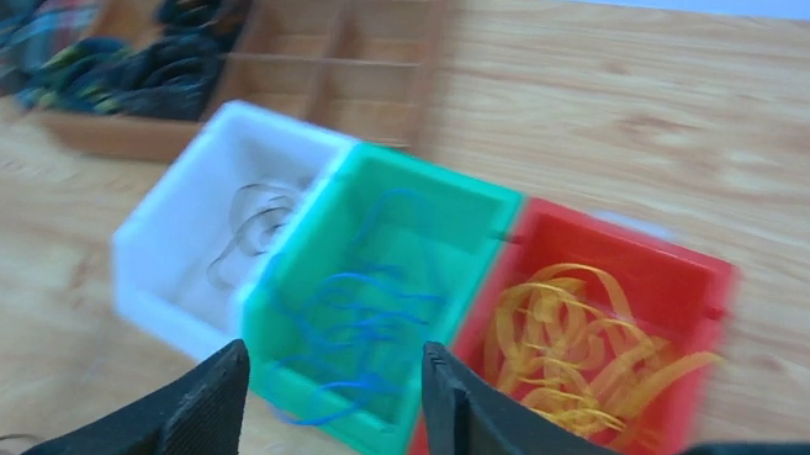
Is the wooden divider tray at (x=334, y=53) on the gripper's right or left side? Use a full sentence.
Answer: To center on the wooden divider tray, the arm must translate left.
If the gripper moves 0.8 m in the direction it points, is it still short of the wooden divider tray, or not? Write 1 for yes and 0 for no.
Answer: 0
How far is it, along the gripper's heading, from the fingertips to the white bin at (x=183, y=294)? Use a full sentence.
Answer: The forward distance from the fingertips along the gripper's axis to the white bin is 0.190 m.
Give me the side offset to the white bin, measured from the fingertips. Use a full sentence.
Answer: The TCP must translate sideways to align with the white bin, by 0.136 m to the left.
